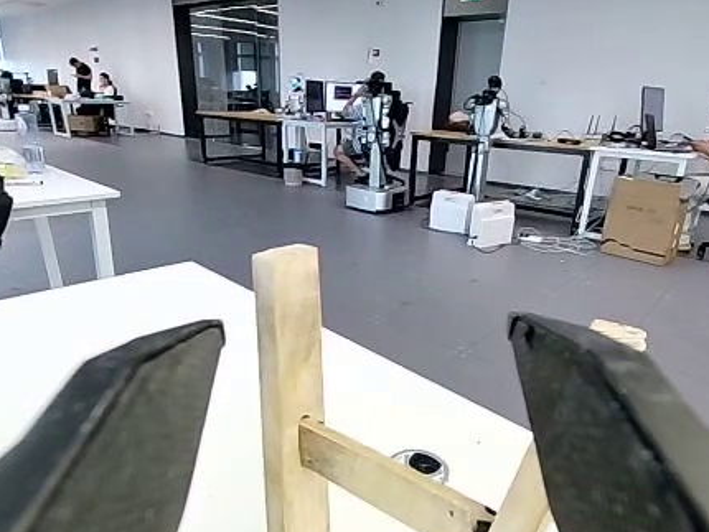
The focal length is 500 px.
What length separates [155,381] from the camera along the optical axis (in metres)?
0.075

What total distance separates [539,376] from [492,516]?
0.430 feet

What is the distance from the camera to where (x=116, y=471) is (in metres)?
0.065

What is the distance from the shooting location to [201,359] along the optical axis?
92 millimetres

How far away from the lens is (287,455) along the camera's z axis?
23.7 cm

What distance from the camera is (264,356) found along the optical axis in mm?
227

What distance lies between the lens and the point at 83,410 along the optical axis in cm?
6.5

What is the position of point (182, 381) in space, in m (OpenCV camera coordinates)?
(-0.028, 0.019, 0.083)

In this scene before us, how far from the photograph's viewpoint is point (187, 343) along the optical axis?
86 millimetres

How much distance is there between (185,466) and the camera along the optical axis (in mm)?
85

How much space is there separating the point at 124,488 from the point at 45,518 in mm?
12

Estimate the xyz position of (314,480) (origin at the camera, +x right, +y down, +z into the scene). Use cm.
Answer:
(-2.0, 10.7, 25.1)

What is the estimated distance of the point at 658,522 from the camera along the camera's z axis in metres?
0.054

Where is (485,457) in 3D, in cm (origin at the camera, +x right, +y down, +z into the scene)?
(11.5, 16.7, 42.9)
